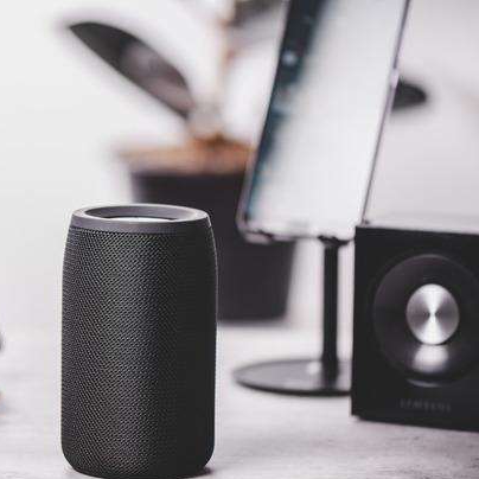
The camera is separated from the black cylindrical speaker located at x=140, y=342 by 82.6cm.
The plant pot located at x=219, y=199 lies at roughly 123.4cm from the camera.
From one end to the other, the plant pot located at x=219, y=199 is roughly 14.6cm.
